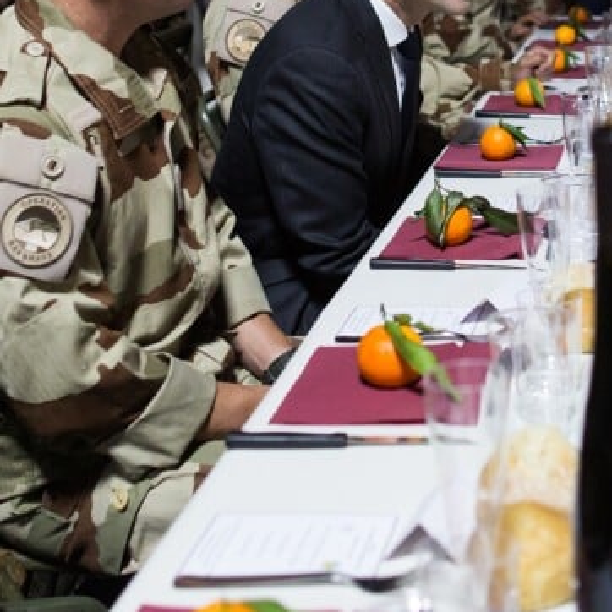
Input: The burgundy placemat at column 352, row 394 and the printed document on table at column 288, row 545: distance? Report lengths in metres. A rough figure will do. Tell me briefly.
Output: ~0.3 m
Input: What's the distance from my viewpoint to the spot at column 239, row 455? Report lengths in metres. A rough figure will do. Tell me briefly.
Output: 1.6 m or so.
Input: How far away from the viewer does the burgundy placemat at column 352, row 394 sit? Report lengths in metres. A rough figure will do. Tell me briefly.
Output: 1.7 m.
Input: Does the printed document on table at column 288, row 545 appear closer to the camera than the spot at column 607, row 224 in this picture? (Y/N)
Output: N
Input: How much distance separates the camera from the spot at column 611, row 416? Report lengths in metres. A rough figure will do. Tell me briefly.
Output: About 1.2 m from the camera.
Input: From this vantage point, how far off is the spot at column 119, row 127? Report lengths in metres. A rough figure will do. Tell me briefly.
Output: Somewhere near 2.0 m.
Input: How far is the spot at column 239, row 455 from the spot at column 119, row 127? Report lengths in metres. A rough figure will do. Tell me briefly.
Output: Roughly 0.5 m.
